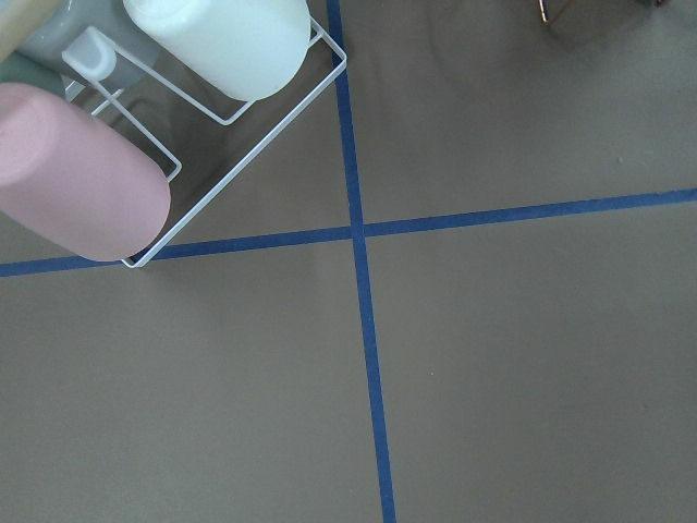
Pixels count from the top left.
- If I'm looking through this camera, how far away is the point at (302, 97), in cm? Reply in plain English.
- The depth of the point at (302, 97) is 39.0 centimeters.
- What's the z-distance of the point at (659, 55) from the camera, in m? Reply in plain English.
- The camera is separated from the point at (659, 55) by 0.390 meters.
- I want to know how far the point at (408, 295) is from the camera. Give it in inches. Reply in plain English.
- The point at (408, 295) has a depth from the camera of 15.4 inches.
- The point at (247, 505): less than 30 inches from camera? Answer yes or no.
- Yes.
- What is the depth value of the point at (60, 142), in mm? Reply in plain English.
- Relative to the camera, the point at (60, 142) sits at a depth of 236 millimeters.
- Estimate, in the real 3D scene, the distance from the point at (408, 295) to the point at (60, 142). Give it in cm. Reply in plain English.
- The real-world distance between the point at (408, 295) and the point at (60, 142) is approximately 25.3 centimeters.
